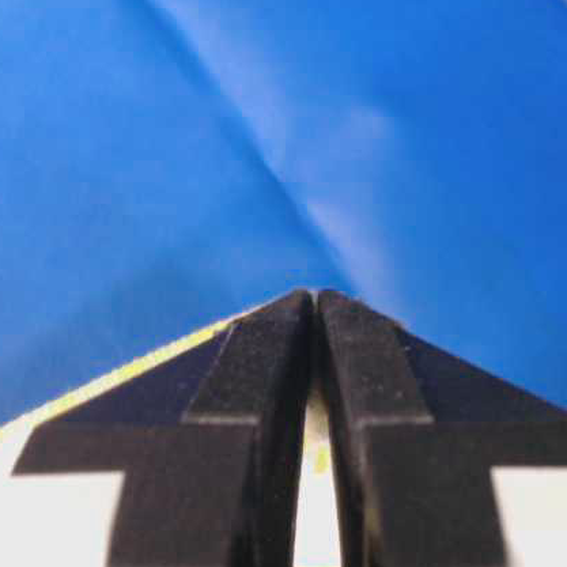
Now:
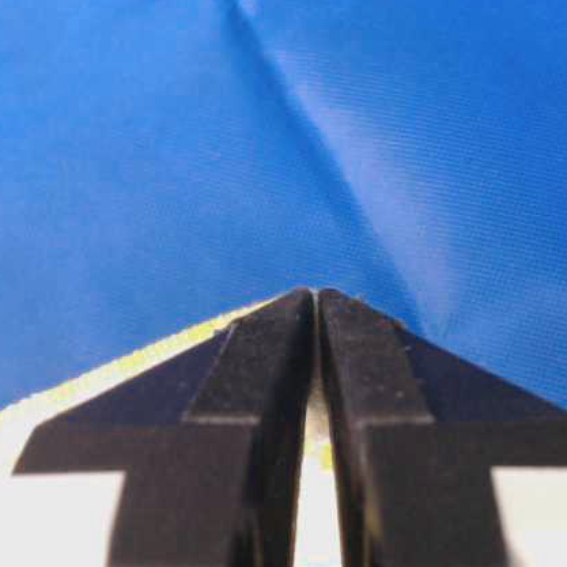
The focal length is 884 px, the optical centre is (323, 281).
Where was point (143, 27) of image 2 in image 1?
out of view
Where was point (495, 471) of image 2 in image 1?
on the gripper
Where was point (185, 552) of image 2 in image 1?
on the gripper
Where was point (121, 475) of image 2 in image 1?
on the gripper
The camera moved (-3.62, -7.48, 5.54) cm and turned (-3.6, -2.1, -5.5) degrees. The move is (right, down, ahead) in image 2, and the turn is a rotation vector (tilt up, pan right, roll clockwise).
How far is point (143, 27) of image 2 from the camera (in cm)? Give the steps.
In image 1: out of view, so can't triangulate
Estimated depth ≈ 29.1 cm
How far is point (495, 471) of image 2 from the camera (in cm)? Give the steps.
In image 1: it moves with the camera, so can't triangulate
Estimated depth ≈ 7.9 cm
